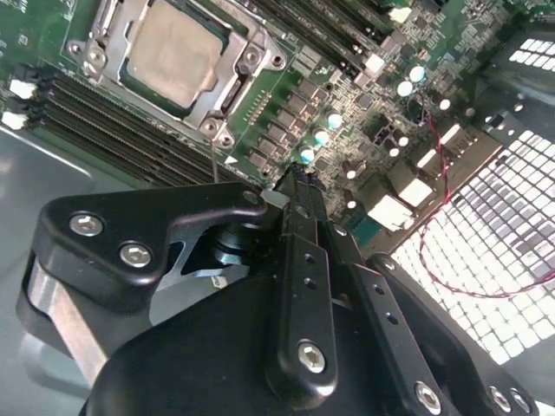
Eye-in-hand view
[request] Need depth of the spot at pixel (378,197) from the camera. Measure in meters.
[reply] 0.205 m
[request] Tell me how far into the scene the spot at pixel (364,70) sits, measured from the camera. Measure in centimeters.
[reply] 17.3 cm
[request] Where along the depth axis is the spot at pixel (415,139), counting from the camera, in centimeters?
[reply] 20.9 cm
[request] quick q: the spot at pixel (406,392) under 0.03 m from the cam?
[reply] Nope
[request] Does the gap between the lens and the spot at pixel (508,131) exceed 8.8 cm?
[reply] Yep
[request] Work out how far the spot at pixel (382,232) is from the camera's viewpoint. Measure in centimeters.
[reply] 22.5 cm
